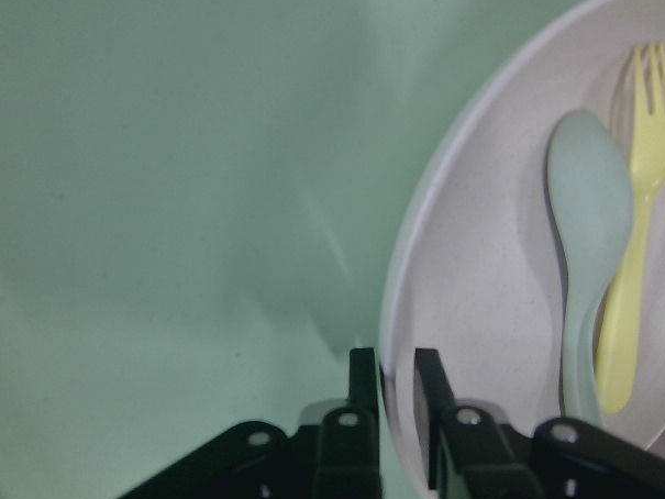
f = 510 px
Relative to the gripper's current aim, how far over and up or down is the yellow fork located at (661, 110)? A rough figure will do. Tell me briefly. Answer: Adjust 97 mm to the right and 84 mm up.
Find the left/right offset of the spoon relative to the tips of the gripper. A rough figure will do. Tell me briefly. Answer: My estimate is 71 mm to the right.
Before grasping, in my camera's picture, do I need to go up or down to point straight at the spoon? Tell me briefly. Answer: Go up to aim at the spoon.
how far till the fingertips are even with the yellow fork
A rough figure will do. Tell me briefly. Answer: About 49 mm along the axis.
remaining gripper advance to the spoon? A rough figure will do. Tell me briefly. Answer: I'd say 43 mm.
